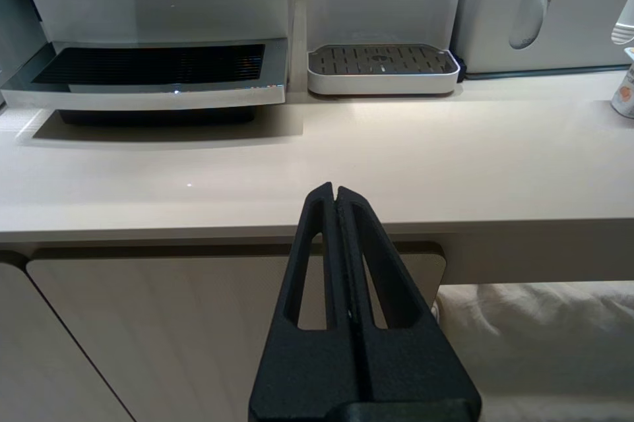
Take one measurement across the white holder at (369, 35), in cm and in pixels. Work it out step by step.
Physical size ≈ 18.8 cm
Endpoints: (307, 35), (450, 35)
Size in the image = 450 − 307 = 143 px
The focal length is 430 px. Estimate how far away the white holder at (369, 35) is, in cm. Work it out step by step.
Distance = focal length × physical size ÷ size in the image = 430 × 18.8 ÷ 143 = 56.5 cm
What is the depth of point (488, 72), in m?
0.576
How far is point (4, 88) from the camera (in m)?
0.443
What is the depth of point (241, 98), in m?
0.439
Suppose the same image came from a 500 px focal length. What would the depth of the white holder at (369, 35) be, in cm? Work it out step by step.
Distance = focal length × physical size ÷ size in the image = 500 × 18.8 ÷ 143 = 65.7 cm
